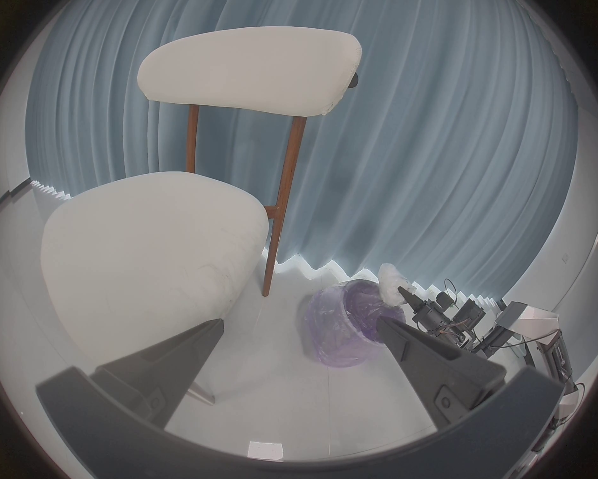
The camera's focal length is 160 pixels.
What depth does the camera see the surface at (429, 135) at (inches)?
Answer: 16.8 in
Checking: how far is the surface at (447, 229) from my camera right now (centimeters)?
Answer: 68.1 cm
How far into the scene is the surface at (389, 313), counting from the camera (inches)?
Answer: 18.8 in
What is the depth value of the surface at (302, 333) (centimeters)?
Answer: 57.2 cm
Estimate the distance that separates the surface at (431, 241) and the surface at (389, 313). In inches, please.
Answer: 22.0 in
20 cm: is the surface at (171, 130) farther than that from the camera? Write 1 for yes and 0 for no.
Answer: 1
